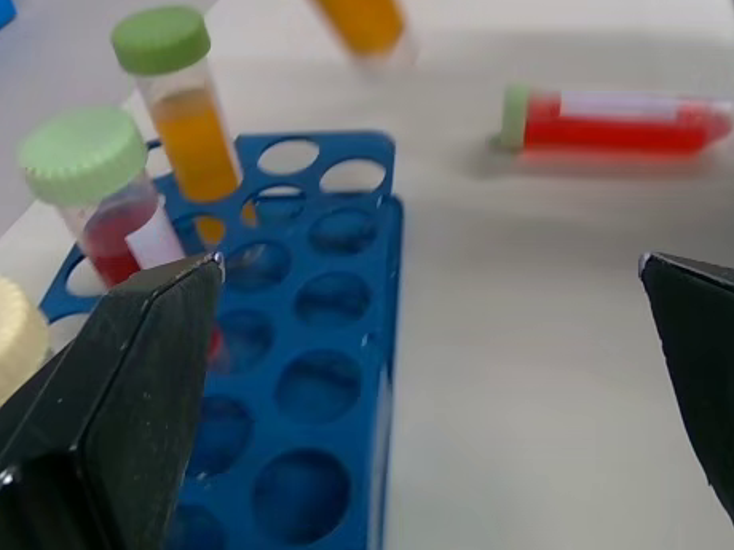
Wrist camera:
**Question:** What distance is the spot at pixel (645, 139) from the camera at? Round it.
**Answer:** 12 inches

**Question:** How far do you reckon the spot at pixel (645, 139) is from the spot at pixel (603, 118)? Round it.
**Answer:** 1 inch

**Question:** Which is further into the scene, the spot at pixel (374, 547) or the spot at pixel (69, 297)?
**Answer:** The spot at pixel (69, 297)

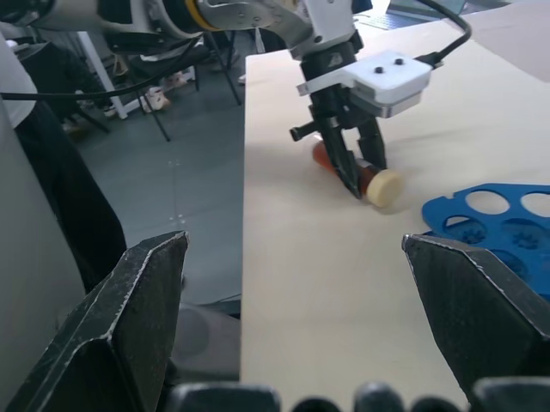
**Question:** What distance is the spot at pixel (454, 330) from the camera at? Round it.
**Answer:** 3 inches

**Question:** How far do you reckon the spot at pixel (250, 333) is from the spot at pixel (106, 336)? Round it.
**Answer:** 8 inches

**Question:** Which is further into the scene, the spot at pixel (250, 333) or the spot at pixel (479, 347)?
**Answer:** The spot at pixel (250, 333)

